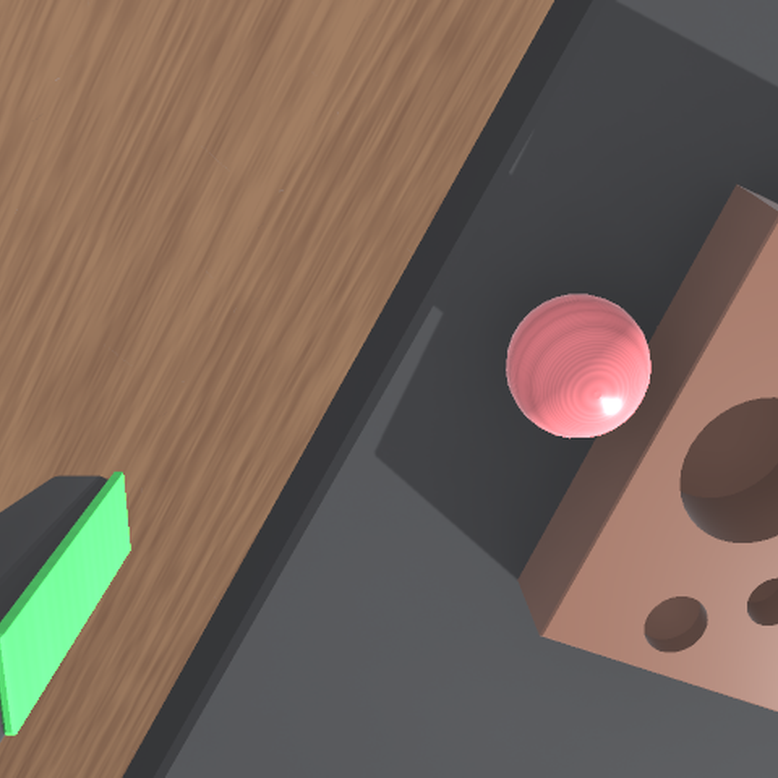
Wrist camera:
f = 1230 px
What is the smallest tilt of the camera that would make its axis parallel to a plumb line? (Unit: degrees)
24
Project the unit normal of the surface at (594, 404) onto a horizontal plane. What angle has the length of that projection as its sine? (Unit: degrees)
9
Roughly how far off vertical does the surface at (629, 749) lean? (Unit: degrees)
90
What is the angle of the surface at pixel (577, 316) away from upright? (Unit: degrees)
23
